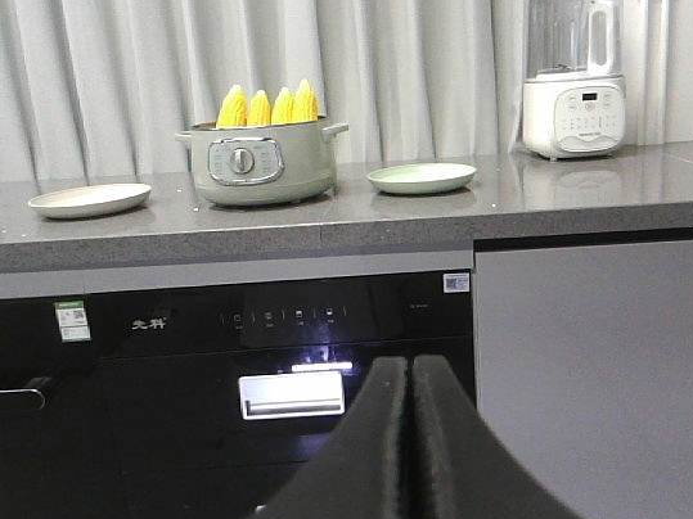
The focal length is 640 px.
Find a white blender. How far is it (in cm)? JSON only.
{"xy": [575, 84], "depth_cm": 131.0}
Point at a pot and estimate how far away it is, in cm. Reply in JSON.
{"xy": [255, 165], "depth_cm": 101.5}
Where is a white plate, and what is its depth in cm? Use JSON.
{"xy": [90, 206], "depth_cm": 105.7}
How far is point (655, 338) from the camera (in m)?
1.003
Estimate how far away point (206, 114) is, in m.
1.513
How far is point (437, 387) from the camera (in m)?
0.104
